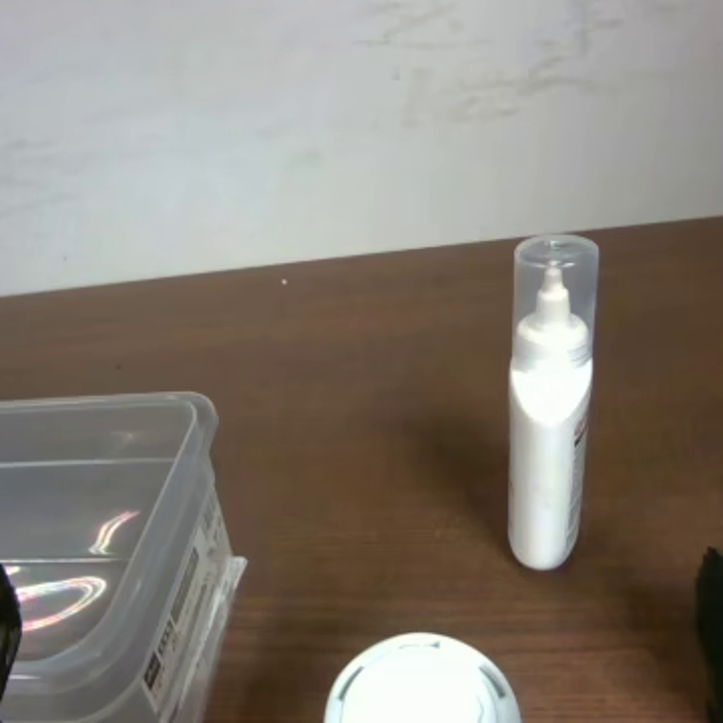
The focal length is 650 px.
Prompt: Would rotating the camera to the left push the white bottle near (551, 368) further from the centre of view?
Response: yes

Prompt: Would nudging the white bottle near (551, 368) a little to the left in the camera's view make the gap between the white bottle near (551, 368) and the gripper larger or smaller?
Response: smaller

